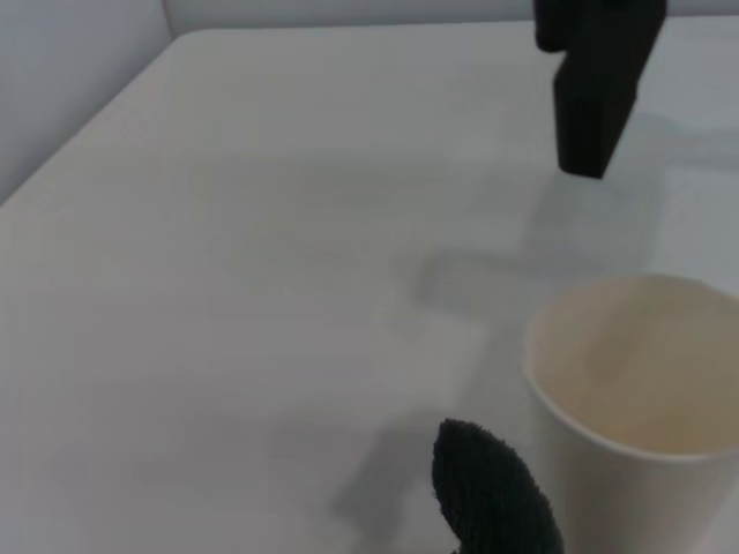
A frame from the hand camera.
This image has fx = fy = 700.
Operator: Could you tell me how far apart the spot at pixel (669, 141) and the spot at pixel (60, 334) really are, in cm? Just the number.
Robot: 38.3
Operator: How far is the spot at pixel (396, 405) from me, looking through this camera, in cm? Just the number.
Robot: 30.3
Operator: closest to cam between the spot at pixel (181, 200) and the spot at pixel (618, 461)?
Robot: spot at pixel (618, 461)
